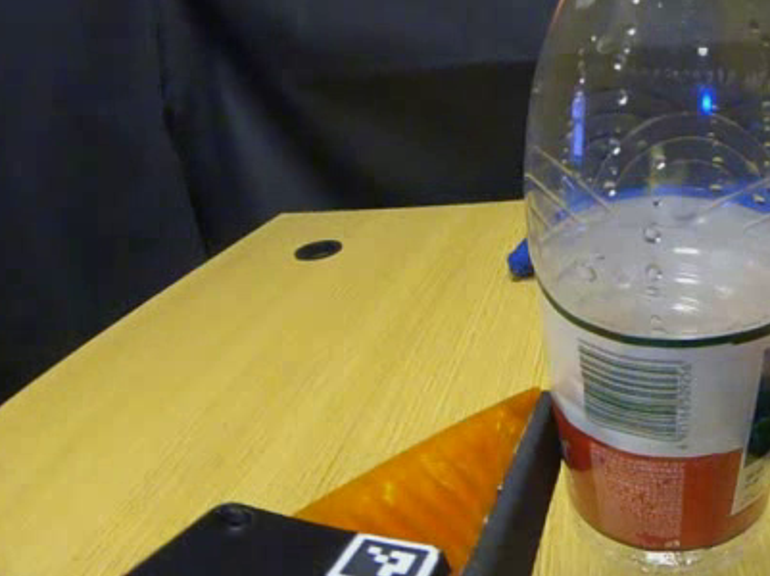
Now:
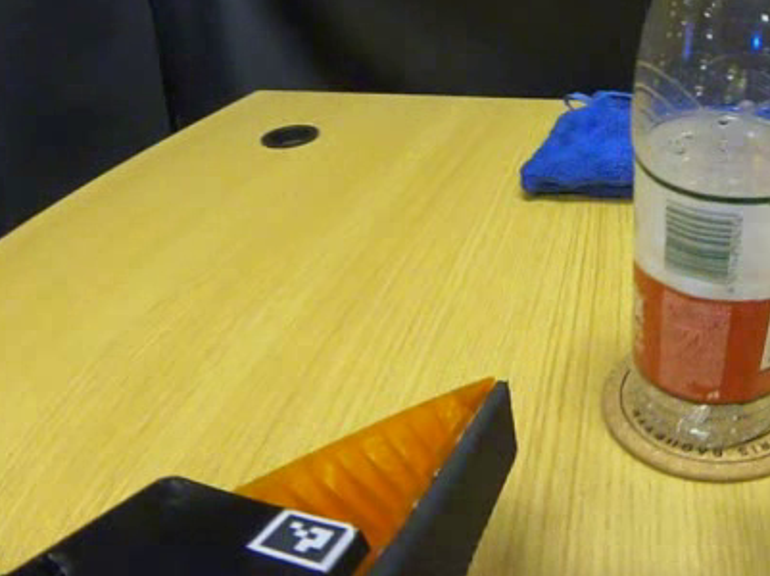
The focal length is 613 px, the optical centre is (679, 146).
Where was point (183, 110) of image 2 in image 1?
[217, 238]
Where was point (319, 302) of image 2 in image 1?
[365, 366]
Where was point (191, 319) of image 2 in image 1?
[267, 387]
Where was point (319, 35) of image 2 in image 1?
[330, 167]
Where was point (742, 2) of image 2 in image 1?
moved
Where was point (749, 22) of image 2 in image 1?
moved
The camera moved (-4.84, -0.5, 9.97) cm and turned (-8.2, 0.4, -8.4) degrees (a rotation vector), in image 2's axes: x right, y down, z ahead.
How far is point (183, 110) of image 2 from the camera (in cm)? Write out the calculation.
Match in image 1: (217, 238)
Lens distortion: too large to triangulate
Depth by eye: about 57.4 cm
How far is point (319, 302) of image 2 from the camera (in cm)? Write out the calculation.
Match in image 1: (365, 366)
Lens distortion: too large to triangulate
Depth by eye: about 24.9 cm
